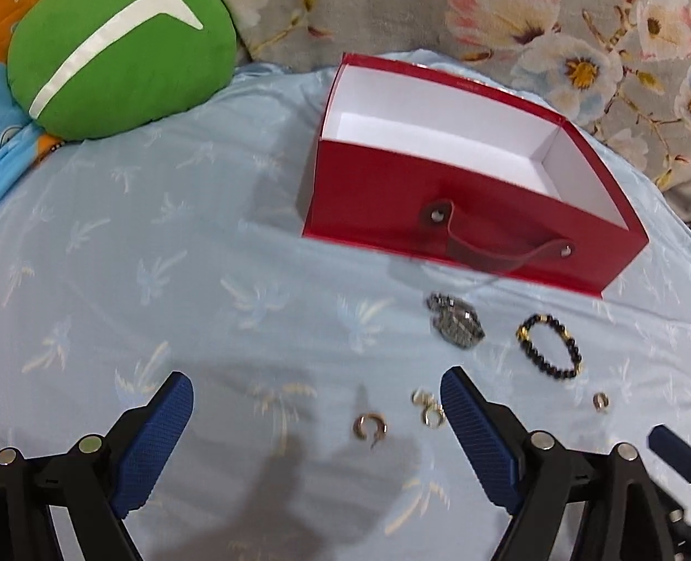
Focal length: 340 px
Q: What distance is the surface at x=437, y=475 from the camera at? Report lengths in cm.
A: The surface at x=437, y=475 has a depth from the camera of 17.6 cm.
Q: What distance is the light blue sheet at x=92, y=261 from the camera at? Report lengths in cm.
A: The light blue sheet at x=92, y=261 has a depth from the camera of 22.7 cm.
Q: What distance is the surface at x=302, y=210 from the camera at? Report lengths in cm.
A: The surface at x=302, y=210 has a depth from the camera of 29.8 cm.
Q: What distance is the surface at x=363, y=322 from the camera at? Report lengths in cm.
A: The surface at x=363, y=322 has a depth from the camera of 23.6 cm.
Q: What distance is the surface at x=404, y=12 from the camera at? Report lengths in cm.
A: The surface at x=404, y=12 has a depth from the camera of 39.8 cm.
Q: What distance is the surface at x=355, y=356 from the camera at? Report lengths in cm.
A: The surface at x=355, y=356 has a depth from the camera of 21.9 cm.
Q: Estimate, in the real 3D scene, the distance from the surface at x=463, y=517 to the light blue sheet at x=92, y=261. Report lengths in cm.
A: Straight-line distance, the surface at x=463, y=517 to the light blue sheet at x=92, y=261: 33.2 cm.
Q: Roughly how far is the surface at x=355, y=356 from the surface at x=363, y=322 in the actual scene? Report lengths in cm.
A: The actual distance between the surface at x=355, y=356 and the surface at x=363, y=322 is close to 2.8 cm.
